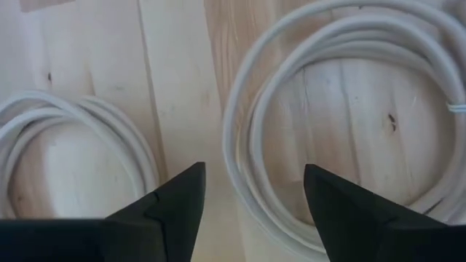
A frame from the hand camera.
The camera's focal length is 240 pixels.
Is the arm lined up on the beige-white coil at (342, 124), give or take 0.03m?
nope
